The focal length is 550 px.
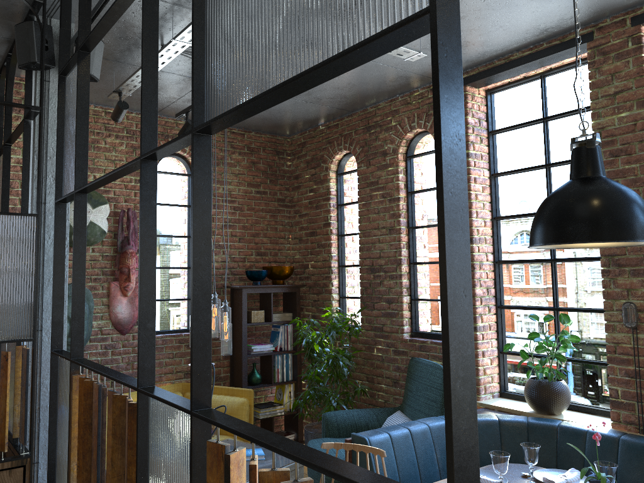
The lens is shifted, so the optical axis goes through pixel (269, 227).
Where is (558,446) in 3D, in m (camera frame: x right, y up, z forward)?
(1.75, -1.33, 3.36)

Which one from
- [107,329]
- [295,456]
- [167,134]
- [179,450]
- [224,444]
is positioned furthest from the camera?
[167,134]

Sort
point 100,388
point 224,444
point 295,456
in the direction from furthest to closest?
1. point 100,388
2. point 224,444
3. point 295,456

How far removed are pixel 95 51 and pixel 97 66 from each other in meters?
0.09

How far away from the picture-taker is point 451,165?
0.73m

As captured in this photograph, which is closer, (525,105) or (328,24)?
(328,24)

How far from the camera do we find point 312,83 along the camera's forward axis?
39.7 inches

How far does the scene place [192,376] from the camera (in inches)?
50.5

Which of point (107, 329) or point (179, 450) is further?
point (107, 329)

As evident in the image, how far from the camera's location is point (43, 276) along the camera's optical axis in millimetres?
3212

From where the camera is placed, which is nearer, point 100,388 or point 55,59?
point 100,388

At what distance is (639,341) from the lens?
3.21 m

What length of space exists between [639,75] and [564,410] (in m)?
2.14

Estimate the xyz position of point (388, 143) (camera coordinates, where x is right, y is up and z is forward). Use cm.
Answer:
(106, 75, 493)

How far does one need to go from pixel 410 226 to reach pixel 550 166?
124 cm

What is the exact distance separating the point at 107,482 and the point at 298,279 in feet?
14.0

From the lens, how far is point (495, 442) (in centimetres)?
350

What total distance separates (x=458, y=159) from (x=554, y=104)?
380 cm

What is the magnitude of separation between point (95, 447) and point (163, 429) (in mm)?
573

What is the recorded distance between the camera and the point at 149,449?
1.55 m

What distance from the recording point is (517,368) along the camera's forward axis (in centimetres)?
413

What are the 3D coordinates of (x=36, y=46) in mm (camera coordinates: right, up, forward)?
(-1324, 1022, 3141)

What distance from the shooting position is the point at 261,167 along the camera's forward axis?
19.6 feet
